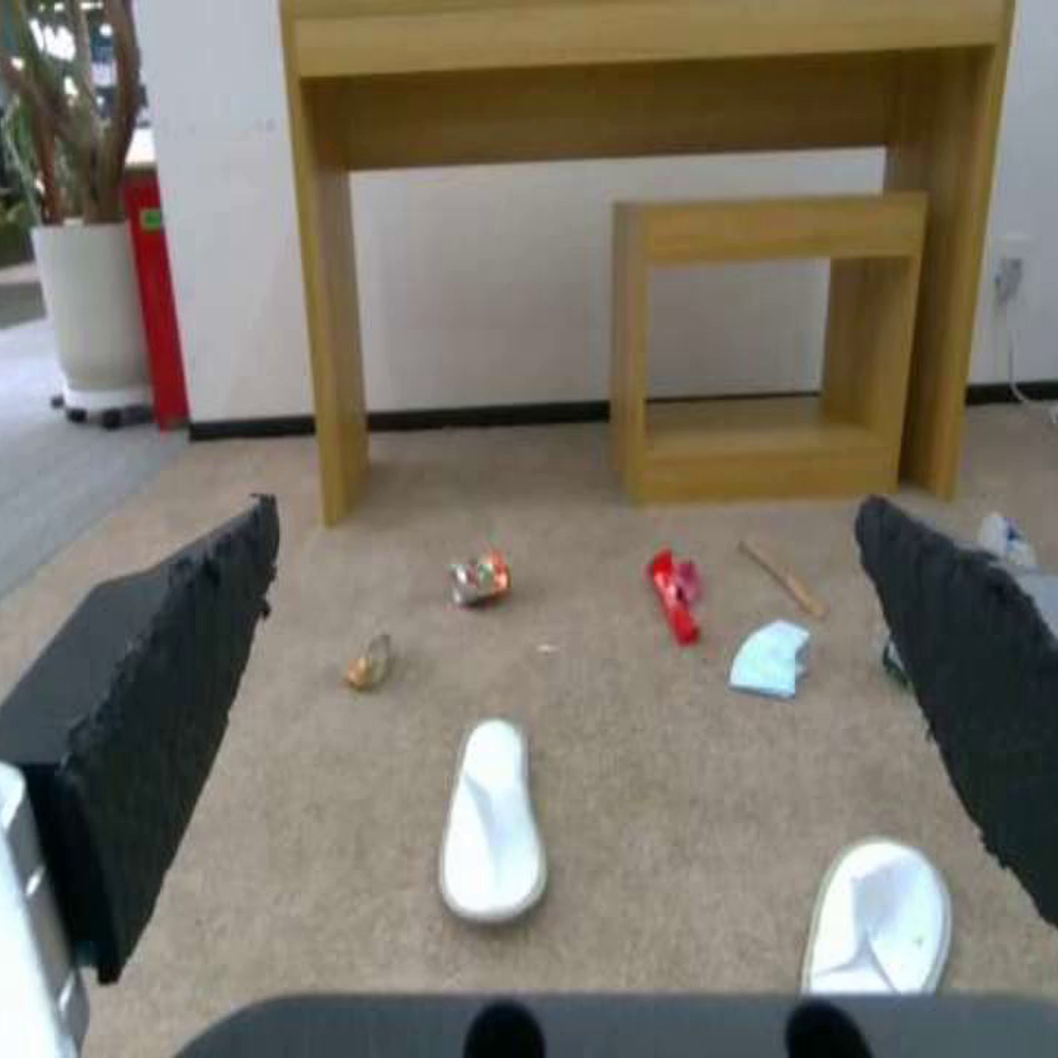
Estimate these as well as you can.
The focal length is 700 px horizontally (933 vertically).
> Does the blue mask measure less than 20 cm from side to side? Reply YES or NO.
YES.
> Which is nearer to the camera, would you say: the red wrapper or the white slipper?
The white slipper.
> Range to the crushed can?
120.1 cm.
